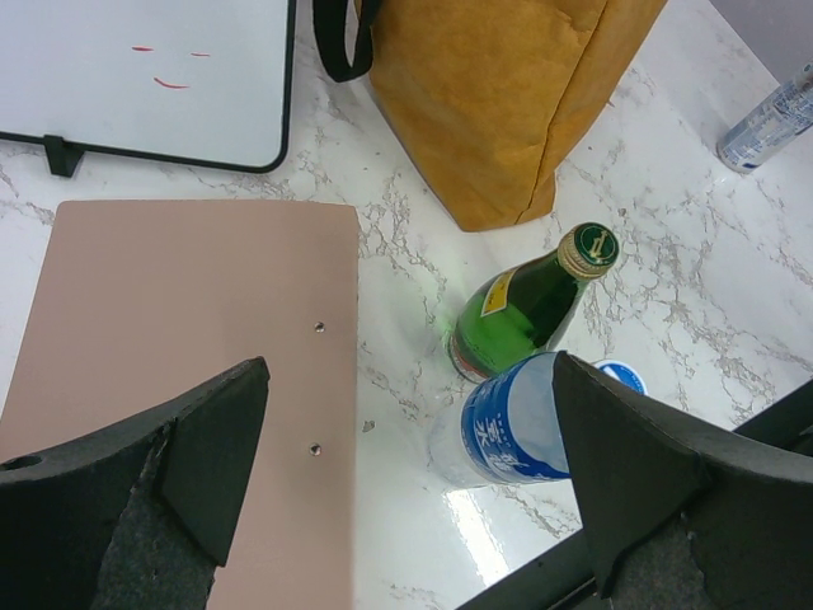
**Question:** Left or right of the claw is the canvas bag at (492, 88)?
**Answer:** Right, I think.

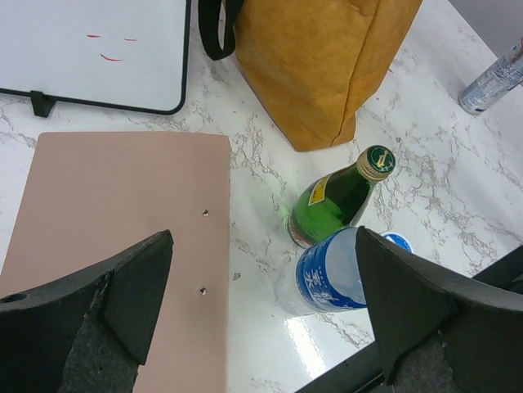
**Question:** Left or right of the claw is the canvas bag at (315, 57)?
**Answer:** Right, I think.

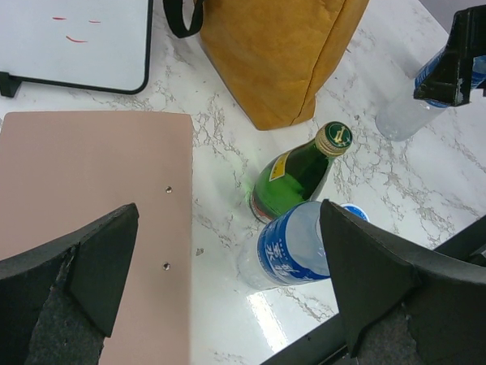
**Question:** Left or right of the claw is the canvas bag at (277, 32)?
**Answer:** Right, I think.

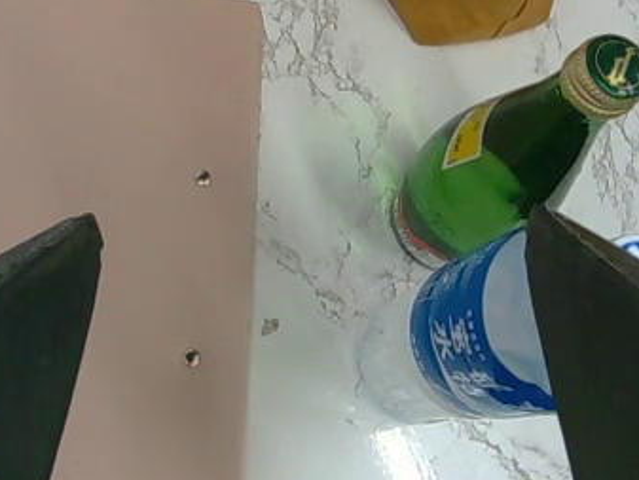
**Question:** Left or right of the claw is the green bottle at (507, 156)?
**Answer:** Right, I think.

